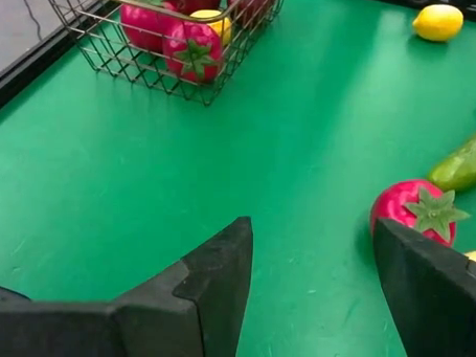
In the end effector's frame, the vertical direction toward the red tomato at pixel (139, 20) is up.
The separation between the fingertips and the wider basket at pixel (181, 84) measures 35.8 cm.
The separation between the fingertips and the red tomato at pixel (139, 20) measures 38.8 cm.
